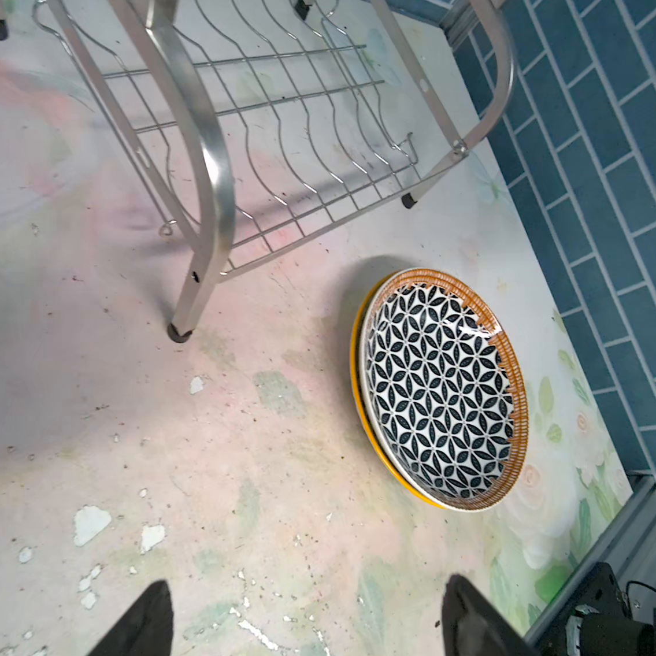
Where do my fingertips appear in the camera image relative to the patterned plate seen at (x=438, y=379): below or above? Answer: In the camera image, the fingertips are below the patterned plate seen at (x=438, y=379).
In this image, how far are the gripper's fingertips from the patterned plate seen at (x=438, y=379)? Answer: The gap is 30.9 centimetres.
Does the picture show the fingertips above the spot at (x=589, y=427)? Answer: No.
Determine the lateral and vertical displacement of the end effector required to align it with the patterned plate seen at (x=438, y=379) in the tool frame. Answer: Go 12.6 centimetres to the right and 9.6 centimetres down.
